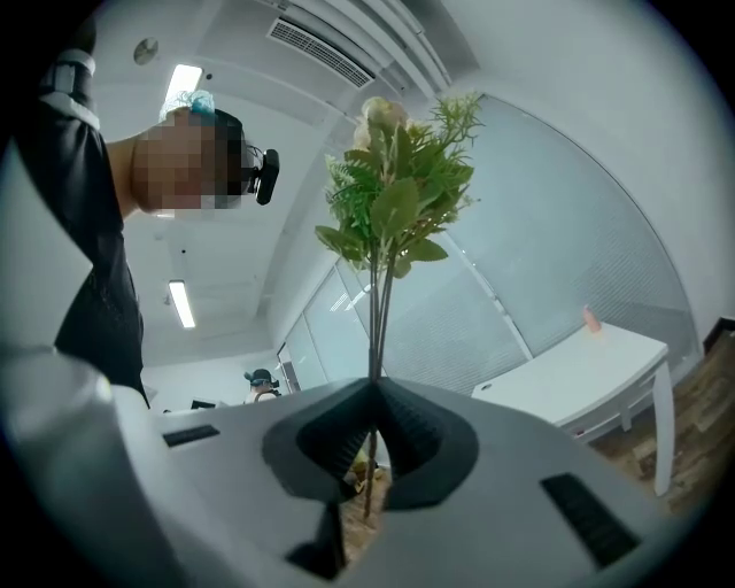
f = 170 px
Operator: Give me the range from the camera to point (473, 353).
[1] 1.0 m [2] 1.8 m
Robot: [1]
Operator: Which has the larger distance to the camera, point (238, 385) or point (309, 227)?
[1] point (309, 227) [2] point (238, 385)
Robot: [2]
Operator: I need to know which of point (221, 342) and point (527, 272) is farther from the camera.
[1] point (527, 272) [2] point (221, 342)
Robot: [2]
Operator: How far from the camera would you say point (450, 339) is?
[1] 2.6 m [2] 1.1 m [3] 1.7 m
Robot: [2]
